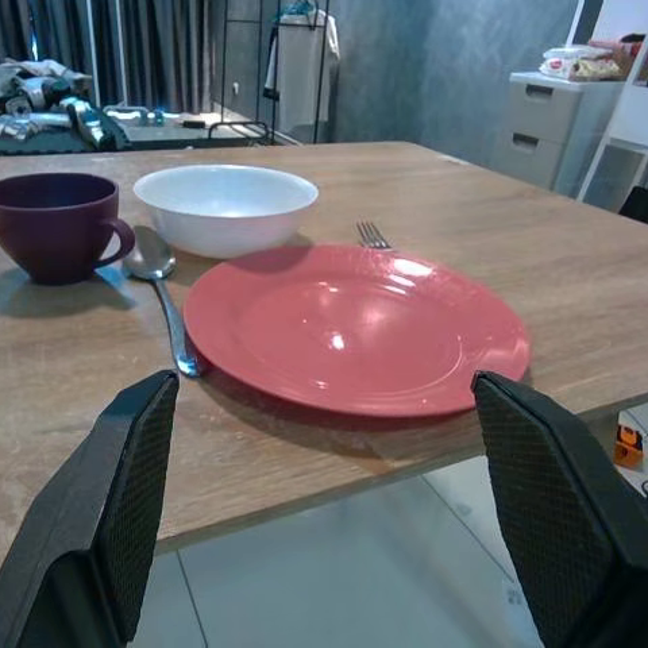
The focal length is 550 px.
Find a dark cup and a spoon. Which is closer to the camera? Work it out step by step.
Dark cup: pixel (53, 222), depth ≈ 36.2 cm
Spoon: pixel (151, 262), depth ≈ 42.3 cm
Comparison: 36.2 < 42.3
Closer: dark cup
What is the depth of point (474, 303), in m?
0.379
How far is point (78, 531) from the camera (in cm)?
6.7
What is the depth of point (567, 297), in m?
0.425
